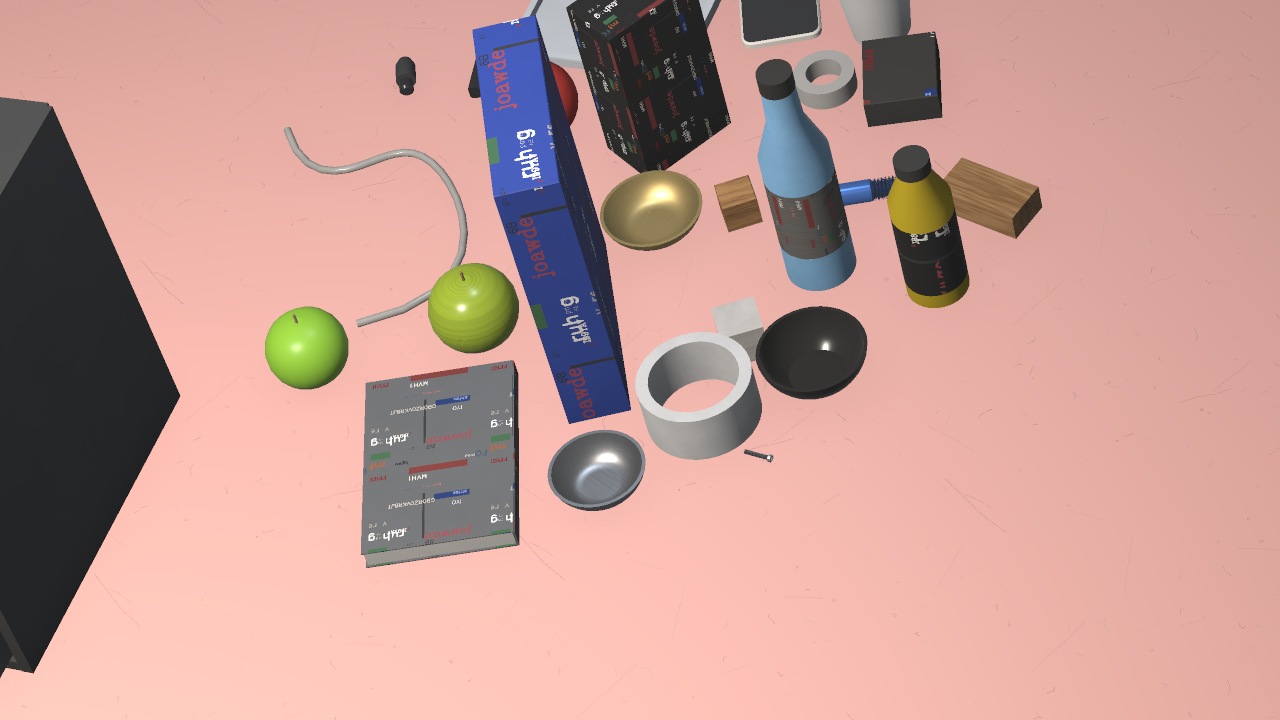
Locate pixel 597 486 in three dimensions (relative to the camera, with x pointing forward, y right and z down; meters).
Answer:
(3.215, -0.035, 0.103)

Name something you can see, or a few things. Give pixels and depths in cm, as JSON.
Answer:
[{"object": "bottle", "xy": [802, 186], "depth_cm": 322.0}]

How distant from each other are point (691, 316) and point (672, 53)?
0.758ft

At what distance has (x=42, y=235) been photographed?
3.135 meters

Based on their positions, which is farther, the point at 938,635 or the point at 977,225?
the point at 977,225

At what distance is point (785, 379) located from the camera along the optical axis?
3.248 meters

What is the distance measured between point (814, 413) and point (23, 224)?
0.658 metres

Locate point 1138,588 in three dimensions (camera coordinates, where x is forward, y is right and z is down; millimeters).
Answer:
(3040, 385, 176)

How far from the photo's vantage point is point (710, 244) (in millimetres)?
3375

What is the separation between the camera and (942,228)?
320.9 cm

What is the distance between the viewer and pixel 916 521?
3129mm

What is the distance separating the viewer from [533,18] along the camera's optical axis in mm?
3195

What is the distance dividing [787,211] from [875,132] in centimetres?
21.1

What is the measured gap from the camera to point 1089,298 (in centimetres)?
324.7

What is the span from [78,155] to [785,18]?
2.170 ft

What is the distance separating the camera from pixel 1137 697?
2.973m

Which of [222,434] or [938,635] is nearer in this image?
[938,635]
